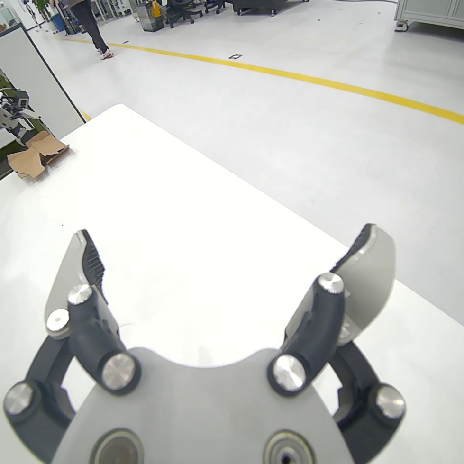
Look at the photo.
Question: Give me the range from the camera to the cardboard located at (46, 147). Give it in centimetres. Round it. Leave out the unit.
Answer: 60

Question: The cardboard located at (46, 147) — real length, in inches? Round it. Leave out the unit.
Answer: 6

